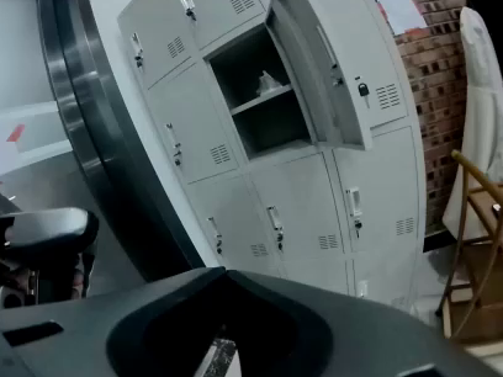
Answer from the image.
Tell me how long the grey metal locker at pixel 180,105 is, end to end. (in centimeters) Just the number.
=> 42.6
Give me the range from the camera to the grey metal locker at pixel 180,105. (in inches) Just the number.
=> 27.6
